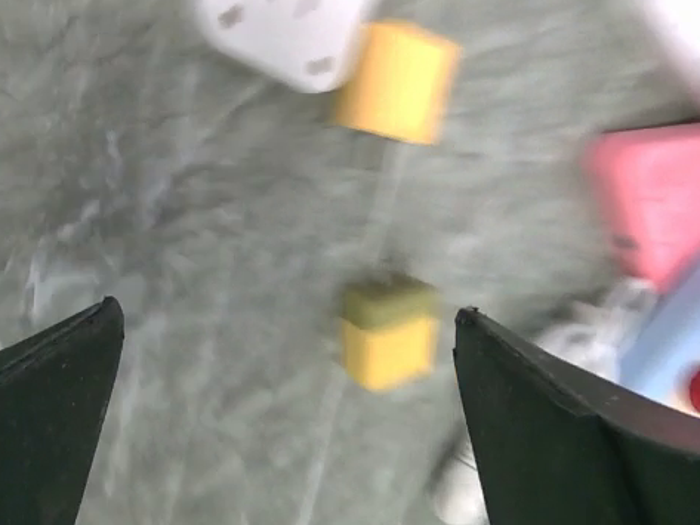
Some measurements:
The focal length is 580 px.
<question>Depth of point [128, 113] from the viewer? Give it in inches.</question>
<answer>The estimated depth of point [128, 113] from the camera is 7.6 in.</answer>
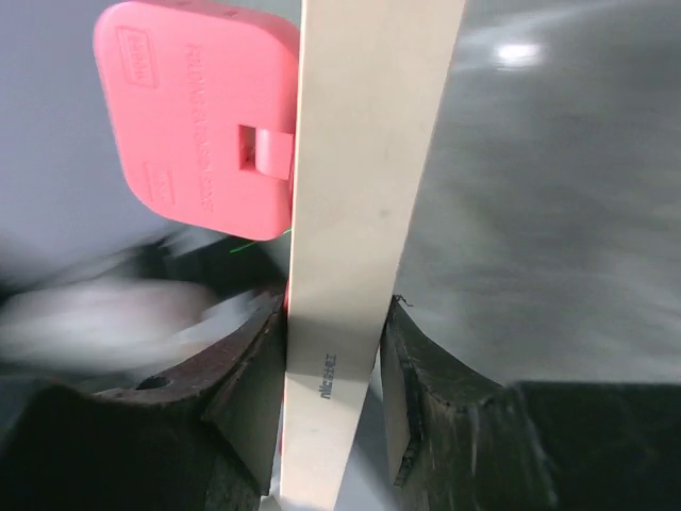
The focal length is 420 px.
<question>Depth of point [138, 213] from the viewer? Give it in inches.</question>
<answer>The estimated depth of point [138, 213] from the camera is 27.5 in.</answer>
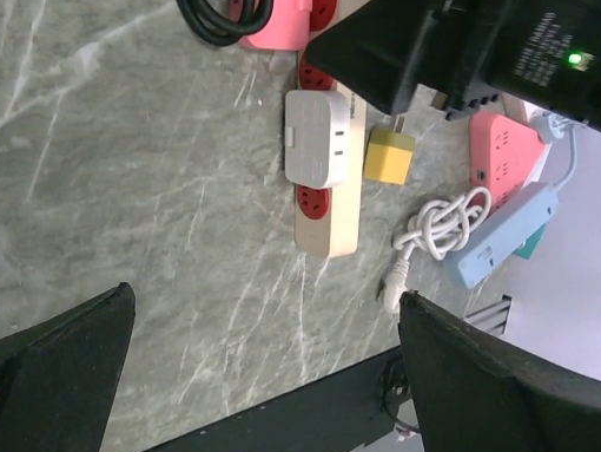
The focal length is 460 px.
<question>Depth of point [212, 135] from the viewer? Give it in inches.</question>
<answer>The estimated depth of point [212, 135] from the camera is 12.1 in.</answer>
